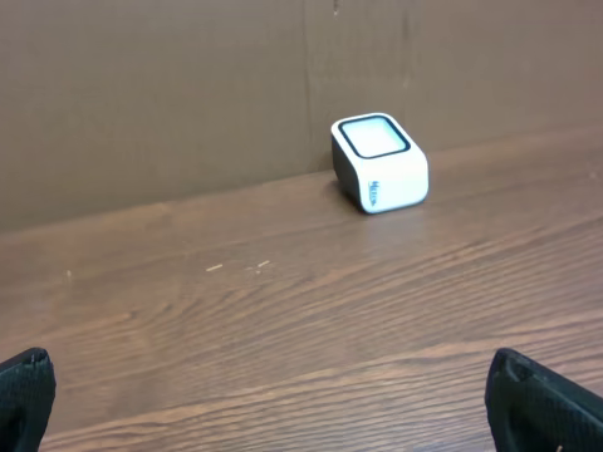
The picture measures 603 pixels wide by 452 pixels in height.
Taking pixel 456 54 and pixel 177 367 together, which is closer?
pixel 177 367

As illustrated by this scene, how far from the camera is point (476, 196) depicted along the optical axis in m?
0.532

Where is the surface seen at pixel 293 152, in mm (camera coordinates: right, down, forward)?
(-14, -114, 640)

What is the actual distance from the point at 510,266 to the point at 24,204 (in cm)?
65.4

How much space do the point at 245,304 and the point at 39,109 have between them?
0.418 m

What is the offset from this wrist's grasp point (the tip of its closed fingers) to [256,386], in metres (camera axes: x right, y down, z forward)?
(-0.024, 0.086, 0.209)

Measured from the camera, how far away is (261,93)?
587mm

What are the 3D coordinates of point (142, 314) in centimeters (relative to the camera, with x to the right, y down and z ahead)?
(-15.5, 8.6, 38.4)

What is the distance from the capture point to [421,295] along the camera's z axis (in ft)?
1.239

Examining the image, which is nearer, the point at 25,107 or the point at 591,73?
the point at 25,107

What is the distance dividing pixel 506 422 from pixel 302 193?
0.513m

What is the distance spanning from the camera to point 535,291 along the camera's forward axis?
14.58 inches

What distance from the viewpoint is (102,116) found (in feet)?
1.822

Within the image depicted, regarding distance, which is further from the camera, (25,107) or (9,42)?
(25,107)

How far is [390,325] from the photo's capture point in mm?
347

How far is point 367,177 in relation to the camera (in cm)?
49.2

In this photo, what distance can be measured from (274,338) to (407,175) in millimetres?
268

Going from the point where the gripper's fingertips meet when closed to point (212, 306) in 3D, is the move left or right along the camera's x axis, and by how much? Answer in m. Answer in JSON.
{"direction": "left", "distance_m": 0.076}

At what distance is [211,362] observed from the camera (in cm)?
32.6

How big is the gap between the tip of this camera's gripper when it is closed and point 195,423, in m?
0.220

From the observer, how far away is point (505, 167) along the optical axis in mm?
598

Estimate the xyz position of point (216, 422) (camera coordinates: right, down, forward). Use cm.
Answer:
(-5.9, 13.7, 27.8)

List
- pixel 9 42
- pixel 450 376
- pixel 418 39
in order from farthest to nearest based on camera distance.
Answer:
pixel 418 39
pixel 9 42
pixel 450 376

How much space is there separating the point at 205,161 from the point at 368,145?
250 millimetres

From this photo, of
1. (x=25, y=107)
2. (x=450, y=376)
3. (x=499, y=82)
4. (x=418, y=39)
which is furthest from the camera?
(x=499, y=82)

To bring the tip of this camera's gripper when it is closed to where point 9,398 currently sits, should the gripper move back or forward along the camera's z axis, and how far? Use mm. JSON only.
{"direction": "back", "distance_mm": 20}

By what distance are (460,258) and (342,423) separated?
0.731 ft
